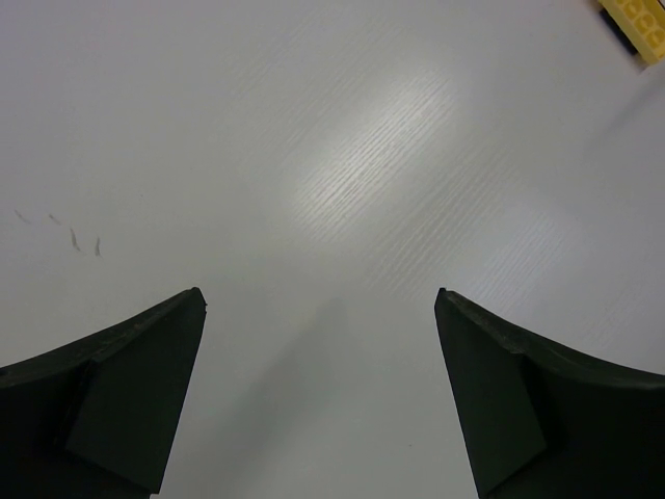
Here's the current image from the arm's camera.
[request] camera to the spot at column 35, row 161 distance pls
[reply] 11.6 inches
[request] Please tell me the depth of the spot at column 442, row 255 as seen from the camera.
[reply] 13.0 inches
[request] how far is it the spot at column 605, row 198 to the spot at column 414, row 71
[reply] 7.8 inches
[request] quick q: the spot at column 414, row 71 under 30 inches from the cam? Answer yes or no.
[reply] Yes
